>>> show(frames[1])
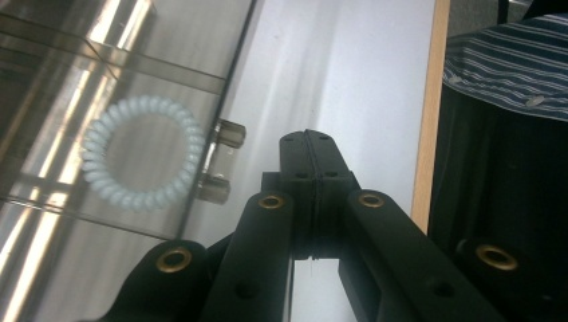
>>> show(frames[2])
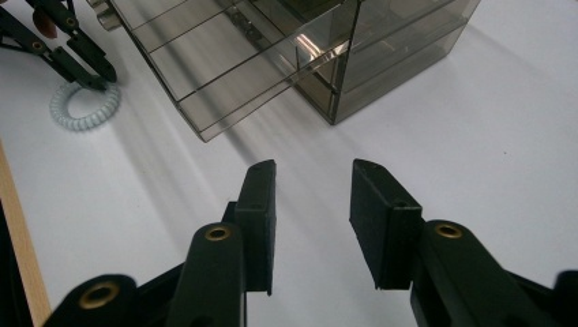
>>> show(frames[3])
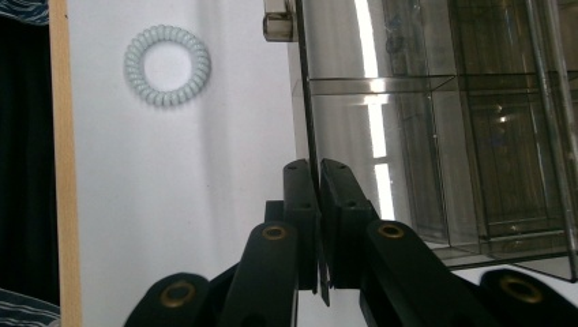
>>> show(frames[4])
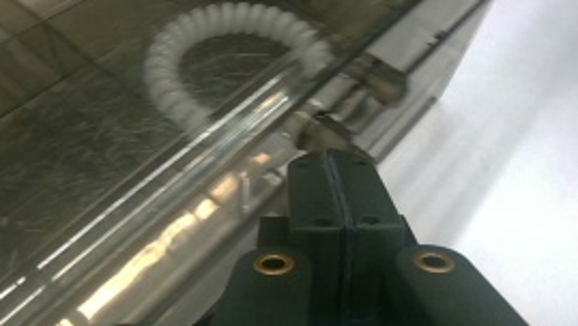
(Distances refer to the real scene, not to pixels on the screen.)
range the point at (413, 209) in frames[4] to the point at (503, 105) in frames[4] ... 0.092 m
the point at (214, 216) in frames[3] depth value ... 0.190 m
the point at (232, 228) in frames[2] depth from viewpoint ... 0.071 m
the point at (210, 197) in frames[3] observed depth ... 0.191 m
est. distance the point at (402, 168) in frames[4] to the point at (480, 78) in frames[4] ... 0.086 m
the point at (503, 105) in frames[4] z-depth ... 0.254 m
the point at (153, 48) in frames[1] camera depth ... 0.220 m
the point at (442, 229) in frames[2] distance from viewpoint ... 0.069 m
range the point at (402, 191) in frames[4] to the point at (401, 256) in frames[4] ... 0.139 m
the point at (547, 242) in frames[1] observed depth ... 0.196 m
